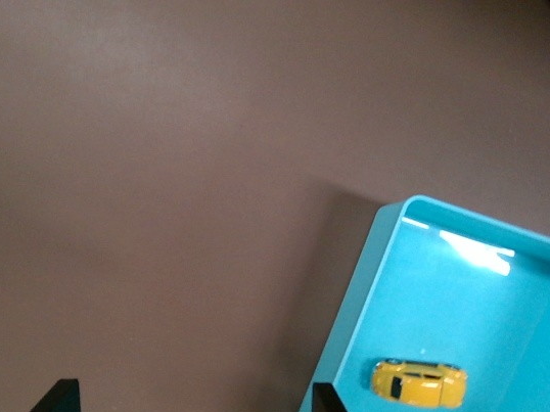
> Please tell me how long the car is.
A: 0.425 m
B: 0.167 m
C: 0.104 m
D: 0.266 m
C: 0.104 m
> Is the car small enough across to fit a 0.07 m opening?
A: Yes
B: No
A: Yes
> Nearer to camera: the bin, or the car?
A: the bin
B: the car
A: the bin
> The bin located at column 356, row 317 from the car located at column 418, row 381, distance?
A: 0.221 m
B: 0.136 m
B: 0.136 m
